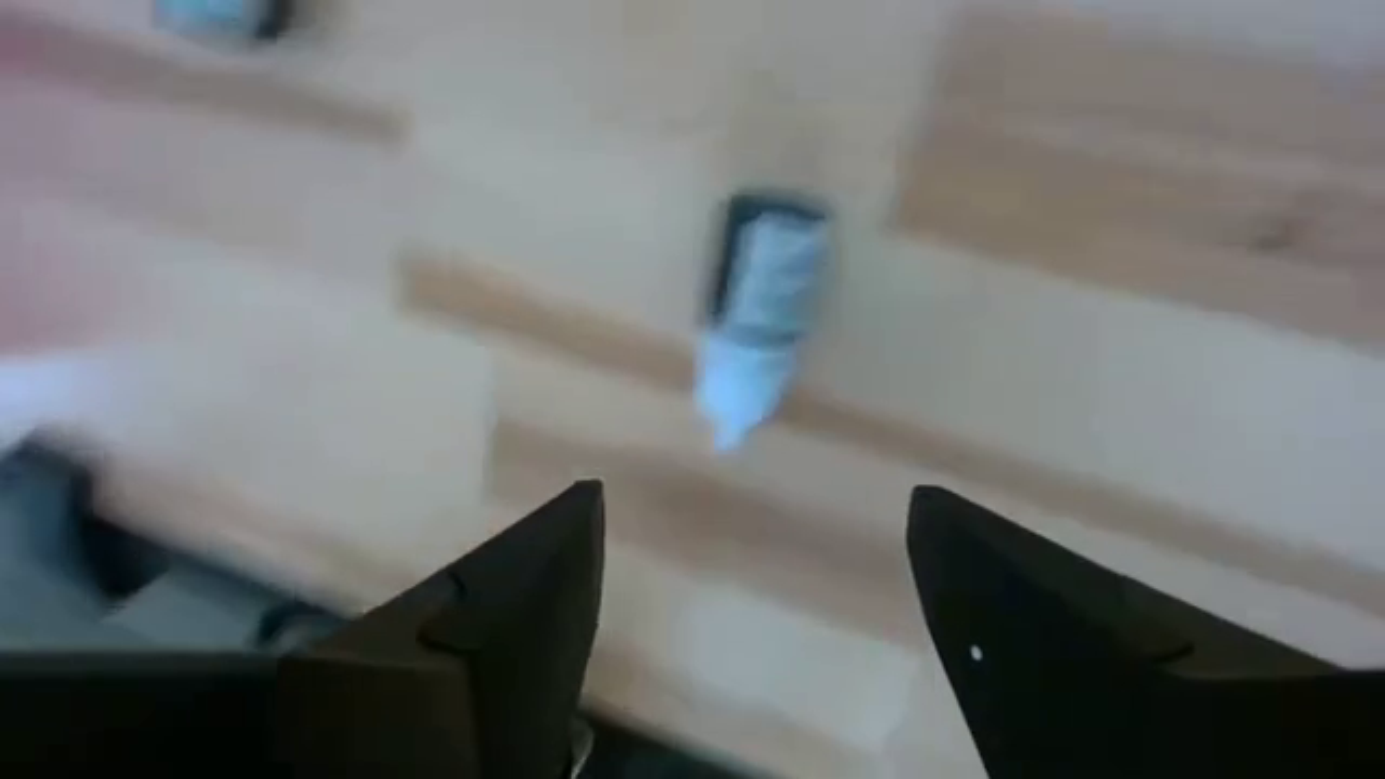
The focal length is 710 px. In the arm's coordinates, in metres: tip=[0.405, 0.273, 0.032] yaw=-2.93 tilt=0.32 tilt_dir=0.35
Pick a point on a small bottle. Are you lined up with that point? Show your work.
Small bottle: at (775, 241)
Going straight down, the gripper lands at: (809, 411)
Gap right in the image ≈ -0.007 m
Gap up in the image ≈ 0.036 m
Image right, in the arm's axes = (cos(yaw), sin(yaw)) = (cos(-2.93), sin(-2.93)) = (-0.978, -0.210)
Image up, in the arm's axes = (-sin(yaw), cos(yaw)) = (0.210, -0.978)
Move = gap right × image right + gap up × image up = -0.007 × (-0.978, -0.210) + 0.036 × (0.210, -0.978) = (0.014, -0.034) m
New position = tip + move = (0.405, 0.273) + (0.014, -0.034) = (0.419, 0.239) m
Distance to move = √(0.014² + (-0.034)²) = 0.037 m
Lined up (within 0.02 m)? 0.037 ≥ 0.02, so no
